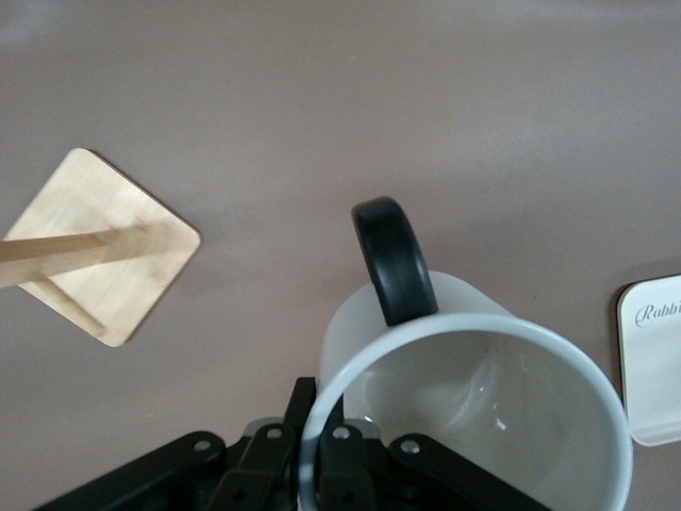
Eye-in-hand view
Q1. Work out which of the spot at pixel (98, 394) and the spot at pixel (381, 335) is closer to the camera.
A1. The spot at pixel (381, 335).

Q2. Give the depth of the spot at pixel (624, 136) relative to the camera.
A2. 19.6 inches.

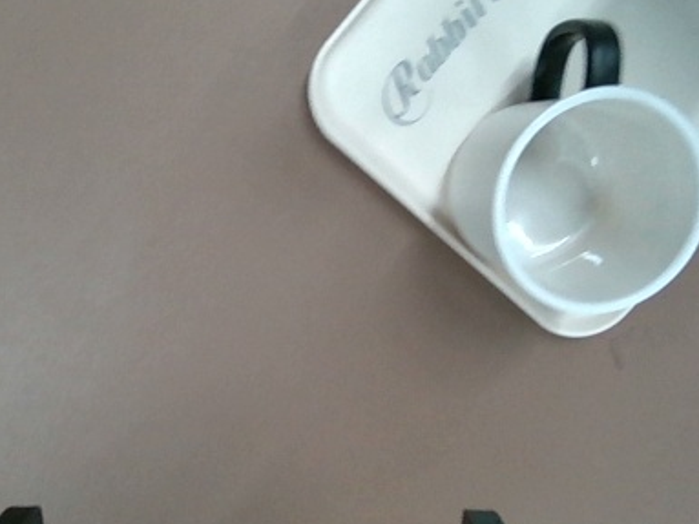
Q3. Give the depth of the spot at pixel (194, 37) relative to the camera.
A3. 13.9 inches.

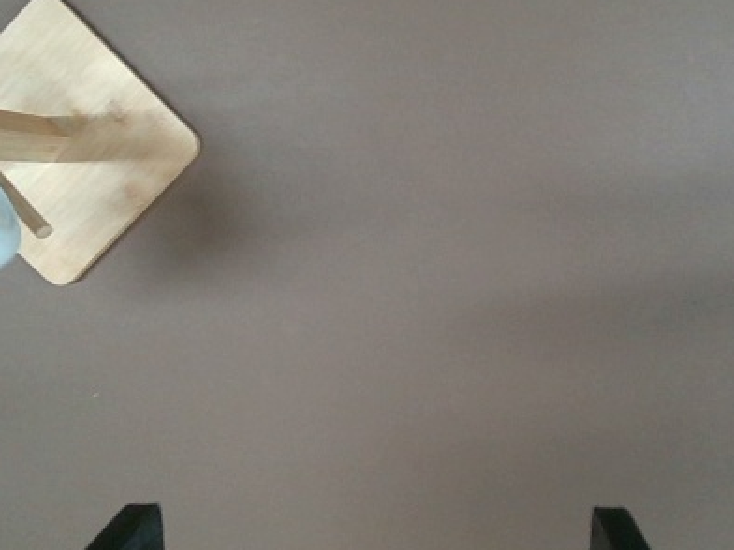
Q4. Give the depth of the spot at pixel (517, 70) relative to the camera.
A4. 21.4 inches.

